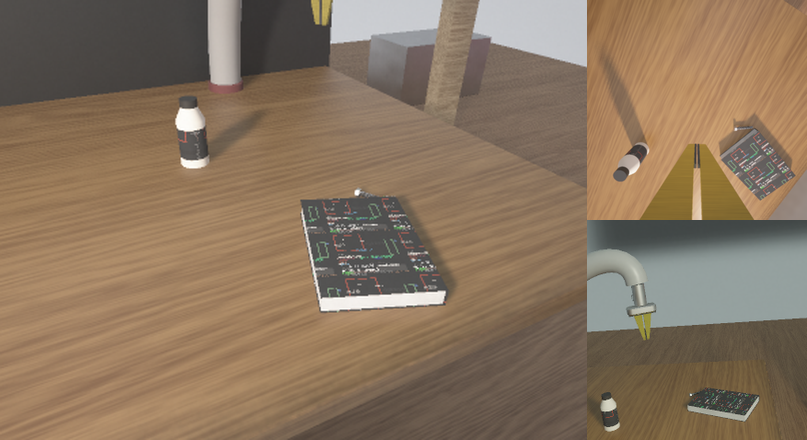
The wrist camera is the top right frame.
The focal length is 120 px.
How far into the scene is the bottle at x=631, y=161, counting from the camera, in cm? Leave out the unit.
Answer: 30.5
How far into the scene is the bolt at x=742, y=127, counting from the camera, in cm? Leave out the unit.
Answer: 37.7
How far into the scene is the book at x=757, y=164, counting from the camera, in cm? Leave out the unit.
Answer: 38.9
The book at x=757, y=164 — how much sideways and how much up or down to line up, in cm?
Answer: right: 18.9 and down: 18.3
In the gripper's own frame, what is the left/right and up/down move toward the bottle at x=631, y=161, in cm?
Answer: left: 16.1 and down: 12.0
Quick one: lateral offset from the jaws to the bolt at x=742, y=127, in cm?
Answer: right: 13.8
